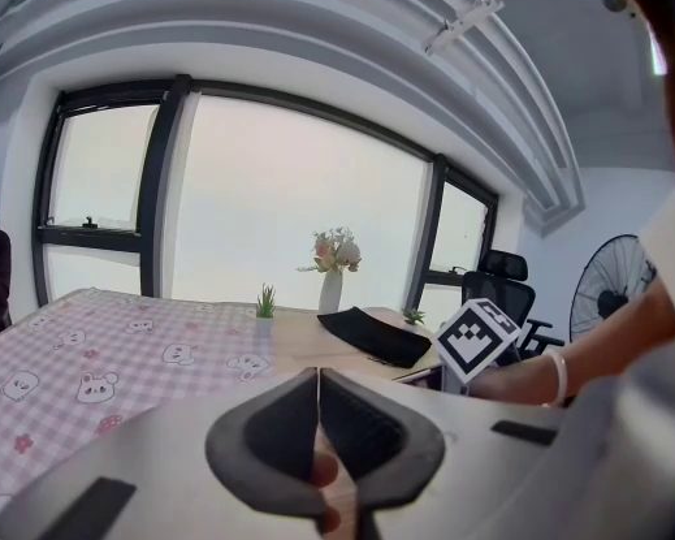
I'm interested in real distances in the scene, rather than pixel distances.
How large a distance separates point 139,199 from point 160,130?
35.9cm

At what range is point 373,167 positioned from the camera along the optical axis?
1183 mm

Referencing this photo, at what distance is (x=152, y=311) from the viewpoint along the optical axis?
0.46m

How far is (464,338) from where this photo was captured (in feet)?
0.61

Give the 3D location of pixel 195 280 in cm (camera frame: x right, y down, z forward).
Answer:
(-78.3, 5.8, 93.0)

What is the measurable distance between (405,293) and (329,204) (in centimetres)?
86.3

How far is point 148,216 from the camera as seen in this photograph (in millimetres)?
684

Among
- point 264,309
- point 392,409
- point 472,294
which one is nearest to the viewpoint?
point 392,409

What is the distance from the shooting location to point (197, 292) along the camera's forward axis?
944 mm

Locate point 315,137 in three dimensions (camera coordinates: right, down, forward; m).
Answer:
(-0.115, -0.770, 1.007)

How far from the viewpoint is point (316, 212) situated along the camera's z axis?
43.64 inches

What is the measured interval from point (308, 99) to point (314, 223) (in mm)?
714

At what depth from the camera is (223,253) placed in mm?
960

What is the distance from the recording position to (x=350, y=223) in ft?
3.94

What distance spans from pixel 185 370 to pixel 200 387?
6.2 cm

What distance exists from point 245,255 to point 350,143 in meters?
0.92

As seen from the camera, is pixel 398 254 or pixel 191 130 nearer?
pixel 191 130

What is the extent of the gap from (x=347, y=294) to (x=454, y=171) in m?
1.27

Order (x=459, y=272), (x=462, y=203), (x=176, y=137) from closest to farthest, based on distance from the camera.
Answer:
(x=176, y=137) → (x=462, y=203) → (x=459, y=272)

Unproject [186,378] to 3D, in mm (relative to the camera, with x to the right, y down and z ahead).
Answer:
(-285, 210, 286)

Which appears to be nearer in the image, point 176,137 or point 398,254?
point 176,137

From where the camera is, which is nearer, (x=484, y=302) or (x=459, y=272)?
(x=484, y=302)

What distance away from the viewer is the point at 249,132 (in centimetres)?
87.2
